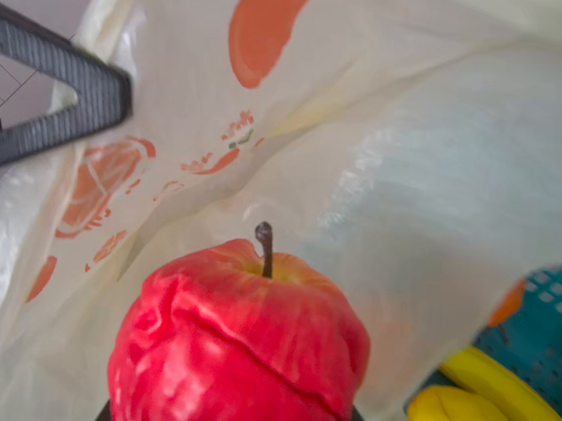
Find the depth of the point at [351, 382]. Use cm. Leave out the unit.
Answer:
7.5
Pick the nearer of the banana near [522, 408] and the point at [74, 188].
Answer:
point at [74, 188]
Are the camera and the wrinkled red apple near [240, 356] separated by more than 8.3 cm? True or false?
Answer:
False.
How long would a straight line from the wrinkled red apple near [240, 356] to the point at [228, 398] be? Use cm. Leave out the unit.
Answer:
0.7
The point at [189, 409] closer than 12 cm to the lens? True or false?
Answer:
True.
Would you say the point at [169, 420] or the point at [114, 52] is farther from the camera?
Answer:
point at [114, 52]
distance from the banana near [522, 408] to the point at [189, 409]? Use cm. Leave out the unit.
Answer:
25.0
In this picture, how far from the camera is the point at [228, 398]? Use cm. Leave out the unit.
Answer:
6.2
